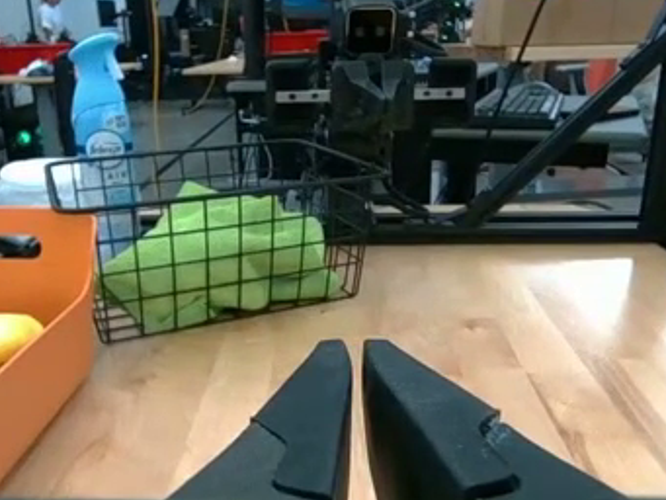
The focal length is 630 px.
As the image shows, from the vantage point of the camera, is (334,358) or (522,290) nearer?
(334,358)

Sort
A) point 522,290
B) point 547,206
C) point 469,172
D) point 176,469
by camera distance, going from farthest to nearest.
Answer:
point 469,172 > point 547,206 > point 522,290 > point 176,469

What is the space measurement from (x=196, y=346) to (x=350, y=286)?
185mm

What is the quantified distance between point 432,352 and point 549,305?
5.92 inches

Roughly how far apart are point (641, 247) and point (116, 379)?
1.995 ft

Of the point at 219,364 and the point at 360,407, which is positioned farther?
the point at 219,364

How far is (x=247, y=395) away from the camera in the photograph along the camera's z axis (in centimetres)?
45.5

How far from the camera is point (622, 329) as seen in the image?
55.3 cm

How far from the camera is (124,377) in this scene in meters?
0.48

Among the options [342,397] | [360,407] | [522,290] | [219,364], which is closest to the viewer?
[342,397]

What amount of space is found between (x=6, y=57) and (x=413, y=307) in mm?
4402

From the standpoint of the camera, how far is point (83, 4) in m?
4.33

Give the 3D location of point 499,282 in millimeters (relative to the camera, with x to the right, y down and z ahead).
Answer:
(168, 33, 655)

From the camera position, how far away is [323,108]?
599 millimetres

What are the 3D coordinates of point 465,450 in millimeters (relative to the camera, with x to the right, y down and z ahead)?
(14, 21, 68)

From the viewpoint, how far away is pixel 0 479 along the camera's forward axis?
0.34 meters

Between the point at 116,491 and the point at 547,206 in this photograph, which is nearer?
the point at 116,491

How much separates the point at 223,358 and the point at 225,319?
73 mm

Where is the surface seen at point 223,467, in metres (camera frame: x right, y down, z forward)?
(-0.011, 0.023, 0.064)

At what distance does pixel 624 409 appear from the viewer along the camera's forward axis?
43.4 centimetres

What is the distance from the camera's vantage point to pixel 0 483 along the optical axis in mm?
356

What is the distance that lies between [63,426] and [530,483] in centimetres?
42.2

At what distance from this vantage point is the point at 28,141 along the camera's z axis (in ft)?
15.34
